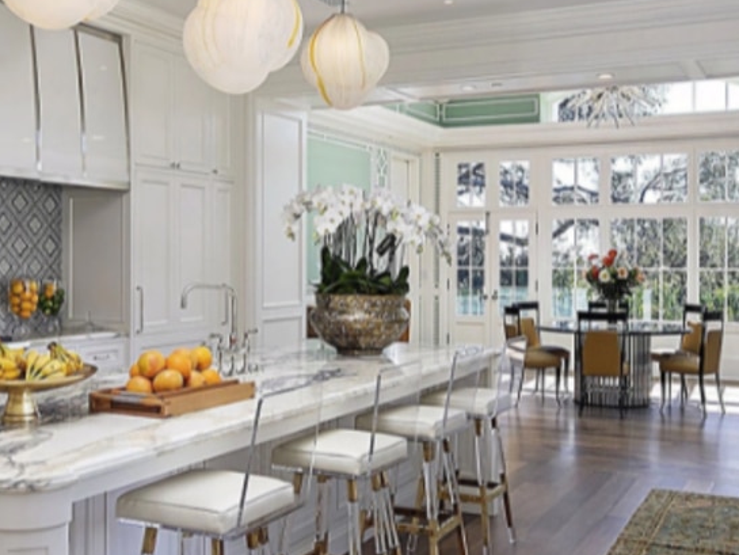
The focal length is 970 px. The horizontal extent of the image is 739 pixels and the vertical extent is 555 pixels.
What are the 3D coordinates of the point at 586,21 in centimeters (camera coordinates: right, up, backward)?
(139, 165, -646)

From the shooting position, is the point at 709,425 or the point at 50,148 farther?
the point at 709,425

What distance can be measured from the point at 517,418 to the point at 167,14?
4361mm

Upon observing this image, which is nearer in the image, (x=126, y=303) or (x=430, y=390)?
(x=430, y=390)

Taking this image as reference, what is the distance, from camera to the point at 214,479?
2.70 metres

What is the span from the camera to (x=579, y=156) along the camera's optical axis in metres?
11.7

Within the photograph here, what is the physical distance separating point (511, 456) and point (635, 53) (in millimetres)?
2775

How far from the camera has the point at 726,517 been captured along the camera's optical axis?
5.15m

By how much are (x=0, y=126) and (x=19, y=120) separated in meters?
0.15

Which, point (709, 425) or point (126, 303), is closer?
point (126, 303)

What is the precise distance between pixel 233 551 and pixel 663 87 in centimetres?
913

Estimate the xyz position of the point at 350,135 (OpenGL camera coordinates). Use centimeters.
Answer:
(-22, 152, -1053)

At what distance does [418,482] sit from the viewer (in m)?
4.64

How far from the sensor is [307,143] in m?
9.09

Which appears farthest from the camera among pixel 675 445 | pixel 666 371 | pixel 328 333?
pixel 666 371

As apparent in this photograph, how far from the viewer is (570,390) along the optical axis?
10.3 metres

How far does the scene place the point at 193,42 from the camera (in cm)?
370

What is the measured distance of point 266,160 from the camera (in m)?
7.44

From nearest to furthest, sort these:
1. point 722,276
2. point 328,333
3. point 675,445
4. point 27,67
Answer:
1. point 328,333
2. point 27,67
3. point 675,445
4. point 722,276

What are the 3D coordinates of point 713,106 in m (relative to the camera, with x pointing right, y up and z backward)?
(3.72, 1.85, -10.91)

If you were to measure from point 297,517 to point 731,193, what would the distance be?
8.41 metres

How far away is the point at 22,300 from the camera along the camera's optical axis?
19.4 ft

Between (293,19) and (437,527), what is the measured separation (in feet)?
6.84
